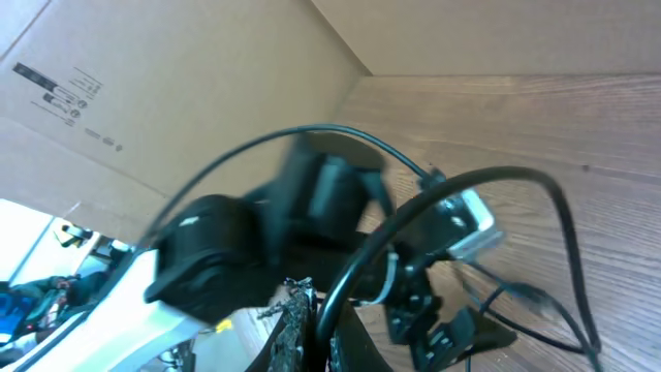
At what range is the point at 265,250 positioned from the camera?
0.238m

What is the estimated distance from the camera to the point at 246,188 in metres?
0.922

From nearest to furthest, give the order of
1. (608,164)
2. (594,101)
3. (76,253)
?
1. (608,164)
2. (594,101)
3. (76,253)

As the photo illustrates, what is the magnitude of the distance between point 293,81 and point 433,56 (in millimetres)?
377

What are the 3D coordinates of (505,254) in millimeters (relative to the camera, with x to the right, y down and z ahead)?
(270, 107, 506)

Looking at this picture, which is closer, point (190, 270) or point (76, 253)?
point (190, 270)

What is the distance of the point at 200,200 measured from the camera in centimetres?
25.3

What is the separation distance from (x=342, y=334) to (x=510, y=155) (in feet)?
1.994

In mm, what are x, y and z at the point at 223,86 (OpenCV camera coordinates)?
(-256, -241, 823)

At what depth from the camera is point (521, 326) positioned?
1.472 ft

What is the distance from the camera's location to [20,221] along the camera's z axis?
2.332 m

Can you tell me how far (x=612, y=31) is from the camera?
18.41 inches

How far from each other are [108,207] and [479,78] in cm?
85.9

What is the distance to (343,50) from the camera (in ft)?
3.275

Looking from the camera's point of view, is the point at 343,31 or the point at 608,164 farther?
the point at 343,31

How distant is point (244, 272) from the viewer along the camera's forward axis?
0.218 m

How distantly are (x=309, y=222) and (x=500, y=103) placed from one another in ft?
1.876

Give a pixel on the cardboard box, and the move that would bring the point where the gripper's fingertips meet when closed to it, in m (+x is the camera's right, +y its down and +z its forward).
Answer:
(155, 103), offset (-0.384, -0.214, 0.649)
